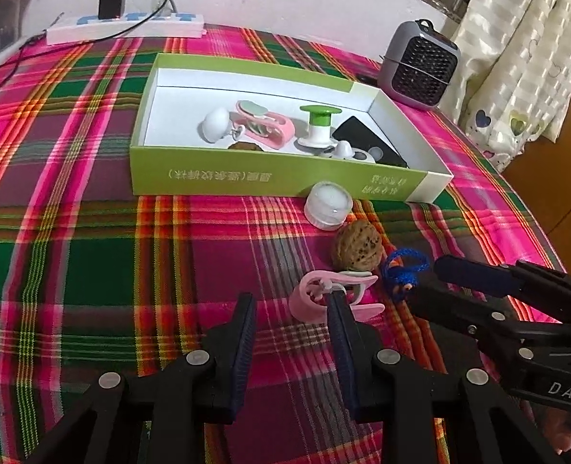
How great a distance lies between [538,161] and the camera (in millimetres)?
736

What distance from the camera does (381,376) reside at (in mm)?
72

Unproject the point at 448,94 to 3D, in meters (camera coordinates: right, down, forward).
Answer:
(0.430, -0.363, 0.635)

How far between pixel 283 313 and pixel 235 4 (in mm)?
547

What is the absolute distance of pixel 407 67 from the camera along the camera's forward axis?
0.360m

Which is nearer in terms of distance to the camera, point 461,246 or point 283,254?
point 283,254

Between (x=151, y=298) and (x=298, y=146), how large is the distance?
0.163m

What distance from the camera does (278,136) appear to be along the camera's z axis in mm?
214

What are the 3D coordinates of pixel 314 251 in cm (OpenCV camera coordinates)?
(1.7, 1.2, 17.1)

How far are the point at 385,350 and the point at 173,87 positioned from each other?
0.891ft

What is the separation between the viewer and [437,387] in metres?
0.066

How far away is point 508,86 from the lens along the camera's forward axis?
1.751 ft

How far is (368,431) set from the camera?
11.1cm

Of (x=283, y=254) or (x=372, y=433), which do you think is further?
(x=283, y=254)

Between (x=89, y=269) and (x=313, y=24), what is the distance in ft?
1.956

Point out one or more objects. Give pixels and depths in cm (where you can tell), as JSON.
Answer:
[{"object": "brown wrinkled walnut", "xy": [359, 245], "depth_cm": 15.3}, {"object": "pink plastic clip", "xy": [328, 286]}, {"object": "white round cap", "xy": [329, 203], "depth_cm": 17.4}]

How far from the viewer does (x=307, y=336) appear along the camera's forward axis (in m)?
0.137

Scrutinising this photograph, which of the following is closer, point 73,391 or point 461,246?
point 73,391
